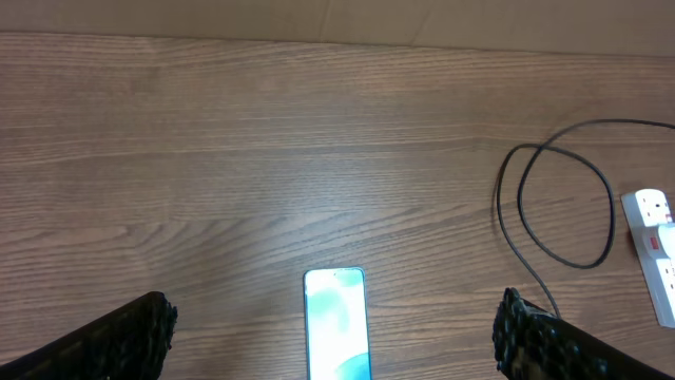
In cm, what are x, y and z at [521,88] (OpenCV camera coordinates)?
(30.7, -17.2, 56.9)

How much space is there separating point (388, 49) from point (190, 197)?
36.6 cm

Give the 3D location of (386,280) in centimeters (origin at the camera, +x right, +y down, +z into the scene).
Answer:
(6.4, 11.7, 45.1)

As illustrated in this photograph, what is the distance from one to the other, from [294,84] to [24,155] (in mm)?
338

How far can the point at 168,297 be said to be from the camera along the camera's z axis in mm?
396

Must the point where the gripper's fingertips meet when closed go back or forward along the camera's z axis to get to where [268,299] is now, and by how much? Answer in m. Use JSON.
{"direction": "forward", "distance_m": 0.322}

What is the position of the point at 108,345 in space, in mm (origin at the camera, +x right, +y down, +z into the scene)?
(-48, 33, 71)

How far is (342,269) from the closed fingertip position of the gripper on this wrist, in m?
0.347

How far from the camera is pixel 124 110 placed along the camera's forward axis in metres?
0.434

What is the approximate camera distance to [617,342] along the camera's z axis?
0.498 metres

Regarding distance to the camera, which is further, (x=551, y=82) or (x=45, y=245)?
(x=551, y=82)

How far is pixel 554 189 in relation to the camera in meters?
0.536

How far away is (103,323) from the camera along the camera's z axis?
0.239 feet

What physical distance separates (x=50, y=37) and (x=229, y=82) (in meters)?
0.228

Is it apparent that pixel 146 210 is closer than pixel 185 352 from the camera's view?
No

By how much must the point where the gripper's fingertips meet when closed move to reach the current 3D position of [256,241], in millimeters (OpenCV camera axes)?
(-101, 29, 334)

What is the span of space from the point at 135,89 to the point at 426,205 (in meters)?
0.421

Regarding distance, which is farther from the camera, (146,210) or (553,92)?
(553,92)

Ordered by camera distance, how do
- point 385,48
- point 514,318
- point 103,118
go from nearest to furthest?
point 514,318 < point 103,118 < point 385,48

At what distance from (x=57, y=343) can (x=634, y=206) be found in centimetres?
70.2

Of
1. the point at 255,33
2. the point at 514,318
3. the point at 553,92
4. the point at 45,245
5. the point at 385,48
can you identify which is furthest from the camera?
the point at 553,92

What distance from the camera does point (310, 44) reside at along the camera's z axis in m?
0.509

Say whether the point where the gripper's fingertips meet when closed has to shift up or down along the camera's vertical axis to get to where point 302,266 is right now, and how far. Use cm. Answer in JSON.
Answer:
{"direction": "down", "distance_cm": 6.2}

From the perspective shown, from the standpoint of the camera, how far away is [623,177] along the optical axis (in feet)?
1.865

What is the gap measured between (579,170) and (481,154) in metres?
0.178

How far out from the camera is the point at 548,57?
1.957 ft

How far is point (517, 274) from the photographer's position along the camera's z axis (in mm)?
490
